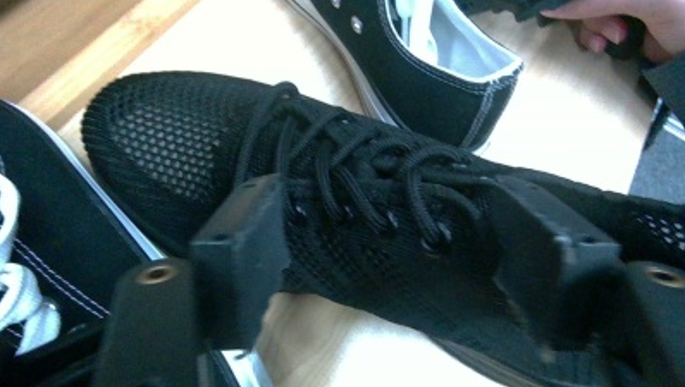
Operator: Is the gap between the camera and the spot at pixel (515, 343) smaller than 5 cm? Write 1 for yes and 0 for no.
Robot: 0
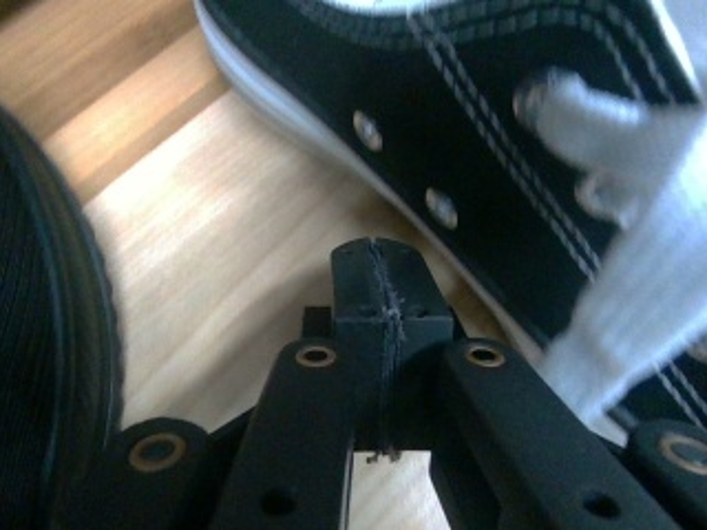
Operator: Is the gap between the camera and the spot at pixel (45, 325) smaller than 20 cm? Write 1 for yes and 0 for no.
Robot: 1
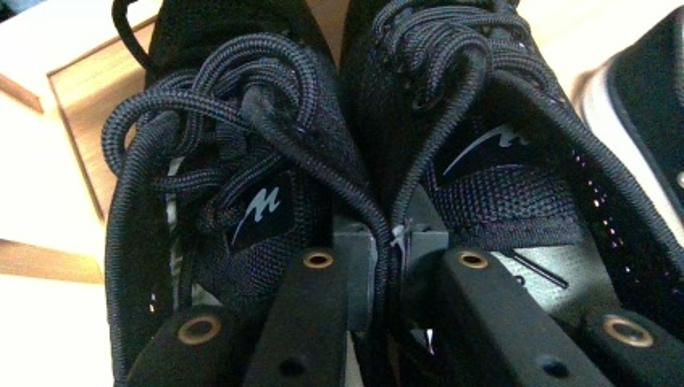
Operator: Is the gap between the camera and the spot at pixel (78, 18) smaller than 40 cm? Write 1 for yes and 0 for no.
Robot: 1
